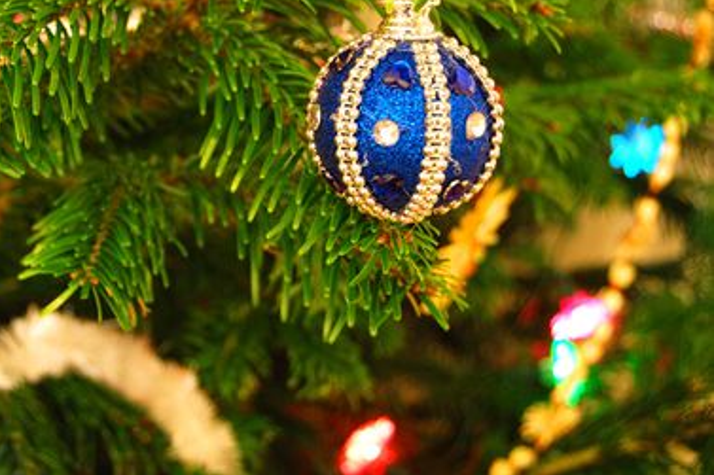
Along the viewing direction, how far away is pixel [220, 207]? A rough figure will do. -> The depth is 59 centimeters.
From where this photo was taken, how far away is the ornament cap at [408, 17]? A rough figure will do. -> I'd say 51 centimeters.
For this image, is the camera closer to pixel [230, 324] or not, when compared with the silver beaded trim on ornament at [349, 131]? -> nope
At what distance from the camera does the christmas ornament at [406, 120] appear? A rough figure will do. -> About 50 centimeters.
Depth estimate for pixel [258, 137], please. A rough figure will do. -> Approximately 53 centimeters.
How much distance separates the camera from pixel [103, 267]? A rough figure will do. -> Pixel [103, 267] sits about 52 centimeters away.
